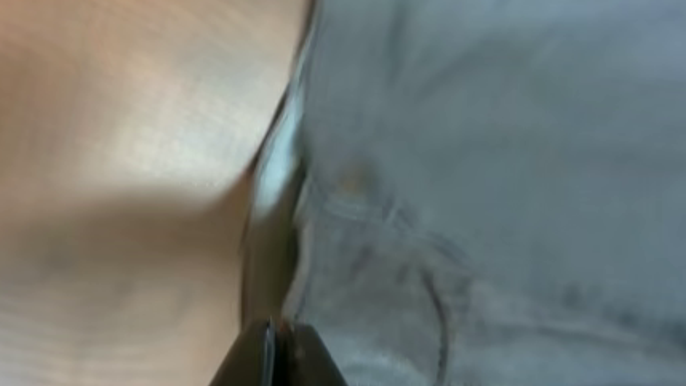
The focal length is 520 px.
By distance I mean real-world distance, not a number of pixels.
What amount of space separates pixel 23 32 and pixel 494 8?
0.28 m

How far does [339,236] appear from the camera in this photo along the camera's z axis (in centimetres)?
30.9

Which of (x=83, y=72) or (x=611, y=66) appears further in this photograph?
(x=611, y=66)

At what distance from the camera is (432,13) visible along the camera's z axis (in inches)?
12.81

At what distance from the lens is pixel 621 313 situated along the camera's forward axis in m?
0.42

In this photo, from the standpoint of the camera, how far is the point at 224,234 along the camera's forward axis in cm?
27.7

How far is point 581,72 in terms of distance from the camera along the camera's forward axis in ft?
1.27

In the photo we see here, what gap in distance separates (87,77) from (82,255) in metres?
0.09

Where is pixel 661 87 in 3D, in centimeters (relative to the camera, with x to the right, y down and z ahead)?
(24.5, -8.3, 42.7)

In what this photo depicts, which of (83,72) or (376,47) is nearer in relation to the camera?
(83,72)

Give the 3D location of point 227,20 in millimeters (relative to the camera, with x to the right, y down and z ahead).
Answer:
(-61, -92, 267)

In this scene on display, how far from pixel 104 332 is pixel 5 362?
0.05 m

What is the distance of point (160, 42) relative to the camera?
0.827 feet

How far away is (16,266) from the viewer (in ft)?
0.76

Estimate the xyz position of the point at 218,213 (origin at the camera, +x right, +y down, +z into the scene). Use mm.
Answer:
(-67, 11, 275)

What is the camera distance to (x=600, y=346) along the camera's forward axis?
0.42 metres

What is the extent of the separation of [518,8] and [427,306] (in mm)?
206

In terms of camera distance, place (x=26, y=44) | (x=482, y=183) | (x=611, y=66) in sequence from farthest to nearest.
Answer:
(x=611, y=66) → (x=482, y=183) → (x=26, y=44)

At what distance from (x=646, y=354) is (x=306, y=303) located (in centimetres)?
29.9

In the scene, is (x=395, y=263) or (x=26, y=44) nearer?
(x=26, y=44)

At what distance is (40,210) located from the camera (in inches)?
9.22

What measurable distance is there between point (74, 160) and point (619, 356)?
1.349 feet

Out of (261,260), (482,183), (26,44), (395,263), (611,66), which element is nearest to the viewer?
(26,44)
